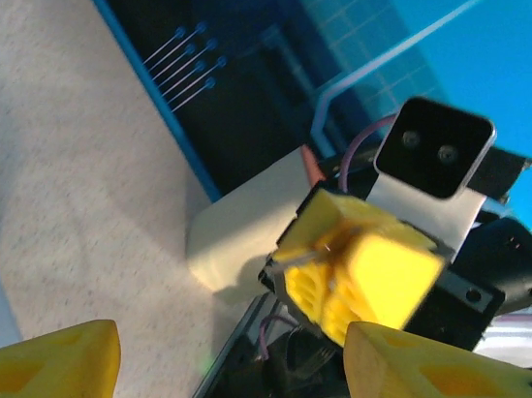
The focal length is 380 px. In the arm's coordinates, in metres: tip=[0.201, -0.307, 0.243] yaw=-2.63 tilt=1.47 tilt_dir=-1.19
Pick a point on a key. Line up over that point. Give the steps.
Key: pixel (300, 260)
Where the gripper would land: below the picture
Offset right in the picture ≈ 0.020 m
Offset up in the picture ≈ 0.036 m
Picture right, in the arm's axes = (cos(yaw), sin(yaw)) = (cos(-2.63), sin(-2.63)) = (-0.872, -0.490)
Picture up, in the arm's axes = (-sin(yaw), cos(yaw)) = (0.490, -0.872)
Move = offset right * picture right + offset up * picture up = 0.020 * (-0.872, -0.490) + 0.036 * (0.490, -0.872) = (0.000, -0.041) m
Target = tip + move = (0.201, -0.307) + (0.000, -0.041) = (0.201, -0.348) m
Distance to move = sqrt(0.000^2 + (-0.041)^2) = 0.041 m
Lined up to begin with (within 0.02 m)? 0.041 >= 0.02, so no
